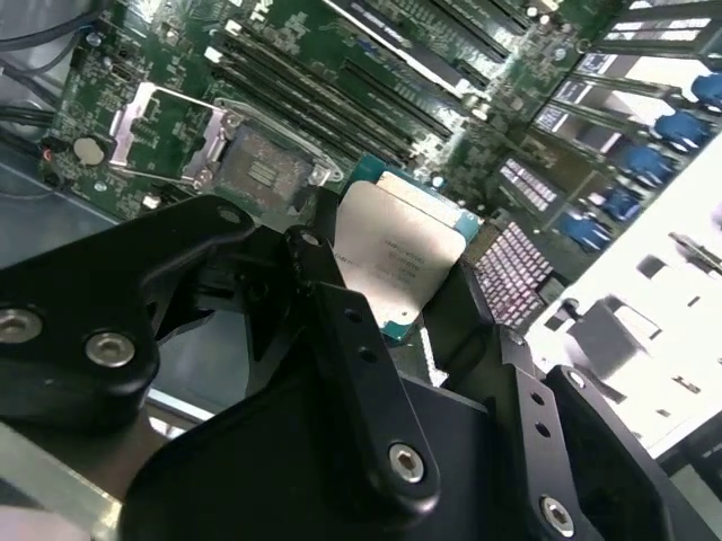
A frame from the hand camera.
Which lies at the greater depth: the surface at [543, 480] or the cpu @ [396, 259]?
The cpu @ [396, 259]

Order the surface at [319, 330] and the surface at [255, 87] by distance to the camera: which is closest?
The surface at [319, 330]

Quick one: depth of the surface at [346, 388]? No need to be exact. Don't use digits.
Seven centimetres

